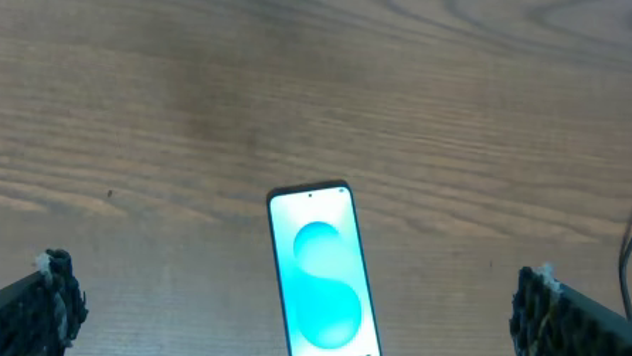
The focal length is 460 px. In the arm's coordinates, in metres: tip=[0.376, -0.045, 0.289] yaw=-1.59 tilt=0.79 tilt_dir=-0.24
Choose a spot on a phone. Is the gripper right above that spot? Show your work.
Phone: pixel (322, 277)
Spot straight below the gripper: (217, 285)
Error right in the image ≈ 0.085 m
Error up in the image ≈ 0.009 m
Image right, in the arm's axes = (cos(yaw), sin(yaw)) = (cos(-1.59), sin(-1.59)) = (-0.019, -1.000)
Image up, in the arm's axes = (-sin(yaw), cos(yaw)) = (1.000, -0.019)
Move = error right × image right + error up × image up = 0.085 × (-0.019, -1.000) + 0.009 × (1.000, -0.019) = (0.007, -0.085) m
New position = tip + move = (0.376, -0.045) + (0.007, -0.085) = (0.383, -0.130) m
Distance to move = √(0.007² + (-0.085)²) = 0.085 m
Lined up (within 0.02 m)? 0.085 ≥ 0.02, so no
